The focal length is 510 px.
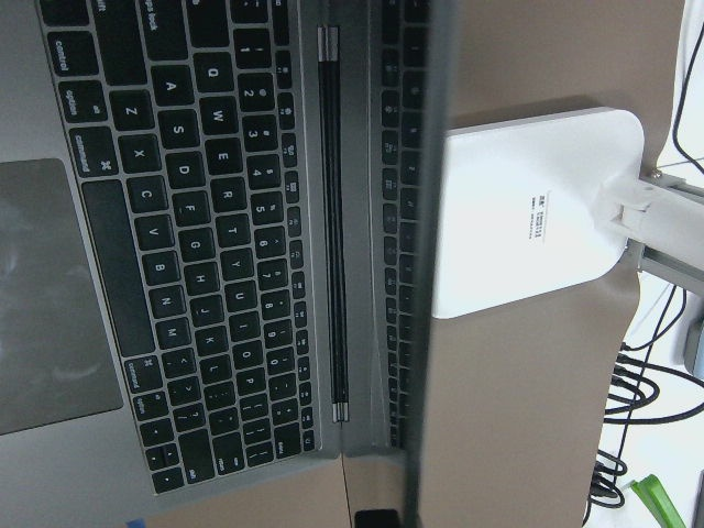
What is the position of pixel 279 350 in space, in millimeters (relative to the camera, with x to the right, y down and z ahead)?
(-44, 51, 309)

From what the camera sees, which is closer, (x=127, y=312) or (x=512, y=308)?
(x=127, y=312)

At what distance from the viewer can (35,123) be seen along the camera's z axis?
219 millimetres

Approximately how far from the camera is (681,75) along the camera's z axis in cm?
49.7

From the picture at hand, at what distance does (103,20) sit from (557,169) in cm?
25.7

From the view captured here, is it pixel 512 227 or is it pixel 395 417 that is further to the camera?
pixel 395 417

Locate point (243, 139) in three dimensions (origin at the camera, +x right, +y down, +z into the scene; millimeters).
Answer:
(-54, -63, 254)

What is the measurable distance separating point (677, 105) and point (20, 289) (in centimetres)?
57.9

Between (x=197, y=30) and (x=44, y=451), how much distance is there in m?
0.23

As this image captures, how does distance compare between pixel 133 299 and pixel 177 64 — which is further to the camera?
pixel 133 299

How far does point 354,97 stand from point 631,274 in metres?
0.27

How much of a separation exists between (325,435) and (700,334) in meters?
0.55

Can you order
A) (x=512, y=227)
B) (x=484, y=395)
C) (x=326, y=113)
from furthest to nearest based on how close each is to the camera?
(x=484, y=395) → (x=512, y=227) → (x=326, y=113)

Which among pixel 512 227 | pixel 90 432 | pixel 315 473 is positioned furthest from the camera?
pixel 315 473

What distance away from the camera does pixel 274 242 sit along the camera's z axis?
28.1 cm

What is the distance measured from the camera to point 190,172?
250 mm

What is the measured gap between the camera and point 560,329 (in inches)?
15.94

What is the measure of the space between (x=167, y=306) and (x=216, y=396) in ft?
0.22

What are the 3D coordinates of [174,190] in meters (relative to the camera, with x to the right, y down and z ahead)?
(-0.087, -0.037, 0.251)

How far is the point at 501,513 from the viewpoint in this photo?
0.47 metres

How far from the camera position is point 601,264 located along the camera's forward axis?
1.197ft

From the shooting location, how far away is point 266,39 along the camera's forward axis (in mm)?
239

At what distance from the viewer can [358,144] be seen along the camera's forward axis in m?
0.27
